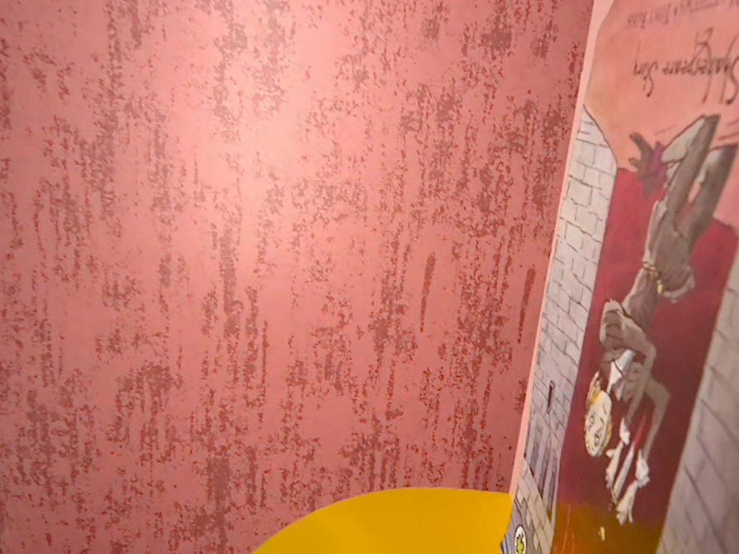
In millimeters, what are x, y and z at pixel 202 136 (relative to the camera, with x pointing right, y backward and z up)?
(-125, -477, 103)

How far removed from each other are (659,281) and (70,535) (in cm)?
60.6

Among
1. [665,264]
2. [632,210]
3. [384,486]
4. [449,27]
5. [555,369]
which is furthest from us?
[384,486]

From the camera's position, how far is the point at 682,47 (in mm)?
132

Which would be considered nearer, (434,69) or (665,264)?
(665,264)

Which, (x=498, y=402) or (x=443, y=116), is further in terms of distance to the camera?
(x=498, y=402)

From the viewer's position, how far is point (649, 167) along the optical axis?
0.14m

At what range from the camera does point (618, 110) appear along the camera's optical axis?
0.17 metres

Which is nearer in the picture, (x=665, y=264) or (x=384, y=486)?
(x=665, y=264)

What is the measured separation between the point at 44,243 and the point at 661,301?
50.6 cm

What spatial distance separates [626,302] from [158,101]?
42.4 cm

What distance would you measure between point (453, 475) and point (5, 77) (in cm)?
47.4

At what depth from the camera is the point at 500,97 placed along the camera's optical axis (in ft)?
1.47

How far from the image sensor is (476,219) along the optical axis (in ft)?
1.54

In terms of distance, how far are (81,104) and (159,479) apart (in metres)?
0.31

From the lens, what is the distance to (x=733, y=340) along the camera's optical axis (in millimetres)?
94

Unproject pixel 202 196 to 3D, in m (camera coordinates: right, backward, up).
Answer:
(-0.129, -0.487, 0.060)

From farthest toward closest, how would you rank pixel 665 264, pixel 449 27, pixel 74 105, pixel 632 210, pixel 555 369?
pixel 74 105 → pixel 449 27 → pixel 555 369 → pixel 632 210 → pixel 665 264

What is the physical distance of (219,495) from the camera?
55.1 centimetres

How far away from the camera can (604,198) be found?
0.542 ft

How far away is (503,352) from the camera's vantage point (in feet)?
1.62

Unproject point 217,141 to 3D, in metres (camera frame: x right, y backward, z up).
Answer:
(-0.115, -0.476, 0.099)

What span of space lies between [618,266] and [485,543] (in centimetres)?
17.3
